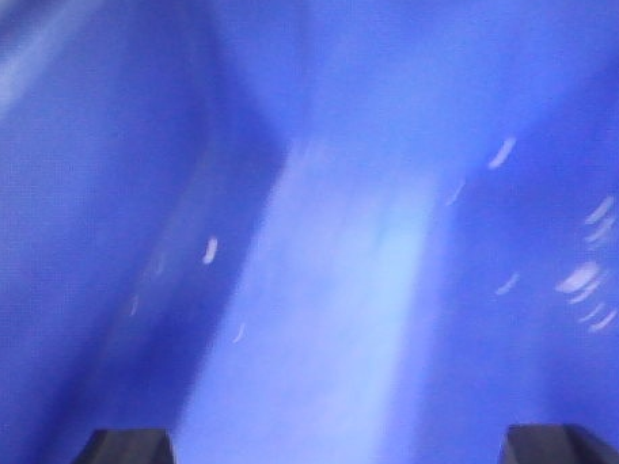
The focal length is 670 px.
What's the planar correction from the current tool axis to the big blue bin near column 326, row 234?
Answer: right: 0.4cm / down: 6.4cm
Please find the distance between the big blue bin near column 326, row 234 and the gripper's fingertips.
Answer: 36.9cm
